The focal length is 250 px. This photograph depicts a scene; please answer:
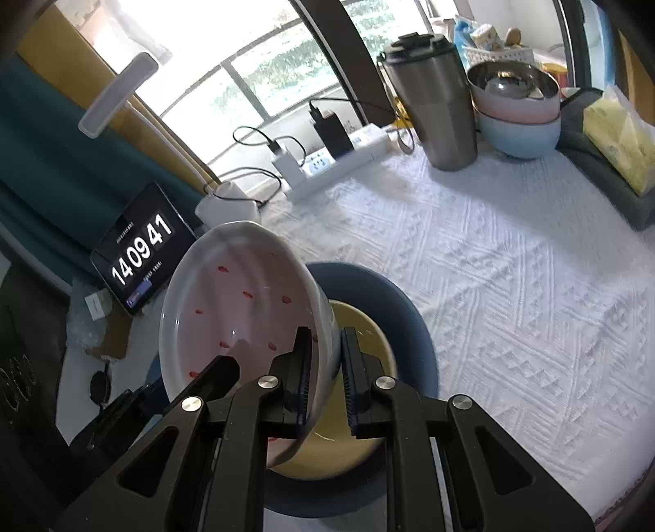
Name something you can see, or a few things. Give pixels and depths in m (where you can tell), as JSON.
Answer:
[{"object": "dark blue plate", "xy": [393, 303], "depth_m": 0.135}, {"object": "yellow bowl", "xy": [334, 424]}]

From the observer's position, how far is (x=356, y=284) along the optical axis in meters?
0.16

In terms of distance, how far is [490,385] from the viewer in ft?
0.47

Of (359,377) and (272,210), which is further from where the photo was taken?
(272,210)

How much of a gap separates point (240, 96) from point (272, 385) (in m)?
1.95

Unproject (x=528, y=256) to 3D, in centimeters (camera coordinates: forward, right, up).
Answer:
(17.3, 18.5, 1.0)

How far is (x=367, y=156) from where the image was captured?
0.35m

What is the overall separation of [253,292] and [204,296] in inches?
1.25

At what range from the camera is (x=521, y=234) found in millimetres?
186

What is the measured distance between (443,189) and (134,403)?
0.35 meters

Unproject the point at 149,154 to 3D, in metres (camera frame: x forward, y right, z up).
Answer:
(0.332, -0.306, 0.199)

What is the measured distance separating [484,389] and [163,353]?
0.22m

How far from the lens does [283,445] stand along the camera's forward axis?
78 mm

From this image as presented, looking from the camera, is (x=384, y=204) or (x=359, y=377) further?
(x=384, y=204)

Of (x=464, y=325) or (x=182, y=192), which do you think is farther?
(x=182, y=192)

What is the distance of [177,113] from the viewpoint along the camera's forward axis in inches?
54.46

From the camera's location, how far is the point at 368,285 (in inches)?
5.92

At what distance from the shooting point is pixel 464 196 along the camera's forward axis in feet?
0.80
